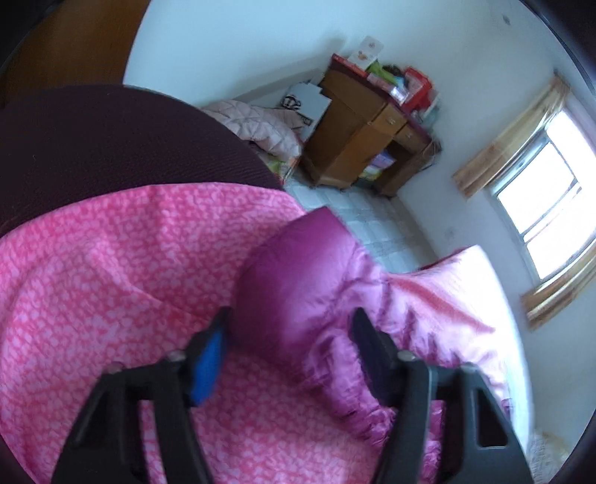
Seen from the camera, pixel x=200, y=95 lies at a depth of 90 centimeters.
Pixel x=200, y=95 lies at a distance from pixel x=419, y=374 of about 132 centimeters.
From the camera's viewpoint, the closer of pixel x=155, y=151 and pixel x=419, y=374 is pixel x=419, y=374.
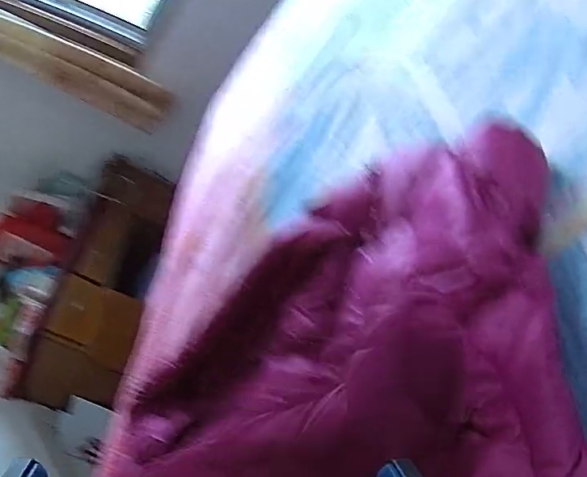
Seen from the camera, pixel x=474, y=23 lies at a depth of 34 centimeters.
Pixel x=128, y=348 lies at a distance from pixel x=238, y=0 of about 139 centimeters.
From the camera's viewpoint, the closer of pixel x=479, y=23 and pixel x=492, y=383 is pixel x=492, y=383.
